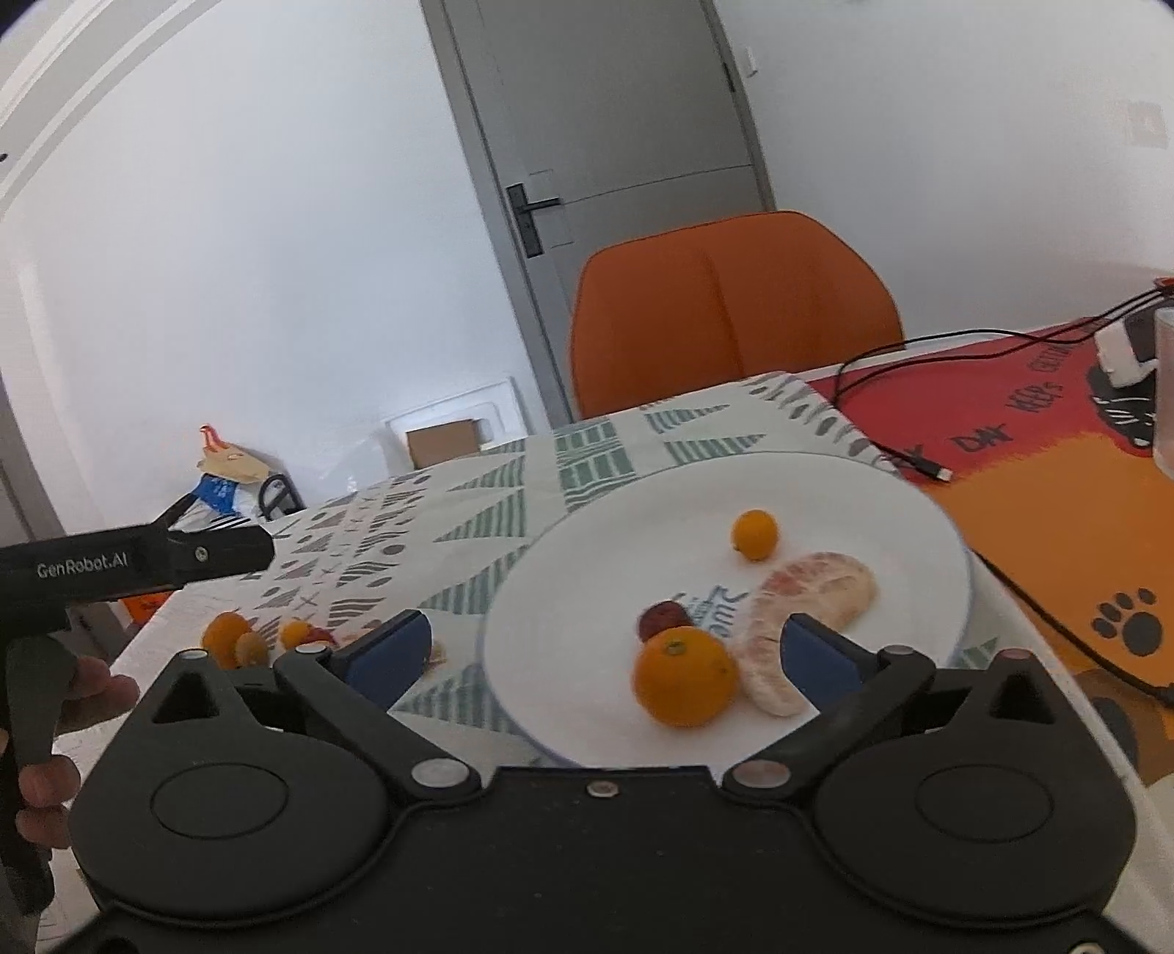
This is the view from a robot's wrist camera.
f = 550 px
Q1. Tell me if the small kumquat would slide into a 2 in opening without touching the sides. Write 1 for yes and 0 for no.
A1. 1

Q2. What's the as-the-crow-flies distance from the white plate at column 844, row 485 to the small kumquat at column 754, row 534? (in inches) Number only.
A2. 2.1

Q3. If I'm looking through this camera, how far away is the small kumquat? (in inches) Number only.
A3. 10.3

Q4. Tell me how far into the scene the white plate sits, measured from the camera. (in inches) Number only.
A4. 10.1

